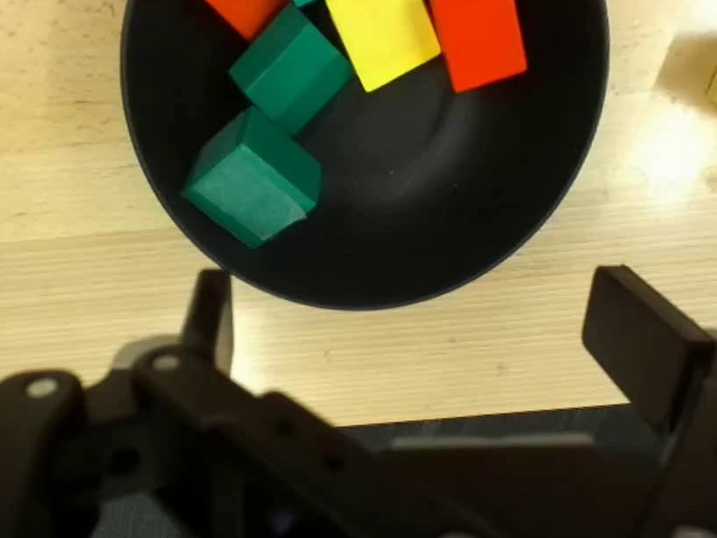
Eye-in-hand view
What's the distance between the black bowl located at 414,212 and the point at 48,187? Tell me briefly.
approx 18 cm
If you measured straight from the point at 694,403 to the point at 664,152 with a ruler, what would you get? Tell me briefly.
Looks like 24 cm.
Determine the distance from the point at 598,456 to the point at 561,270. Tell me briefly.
Best guess: 24 cm.
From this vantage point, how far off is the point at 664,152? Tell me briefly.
It's roughly 31 cm from the lens.
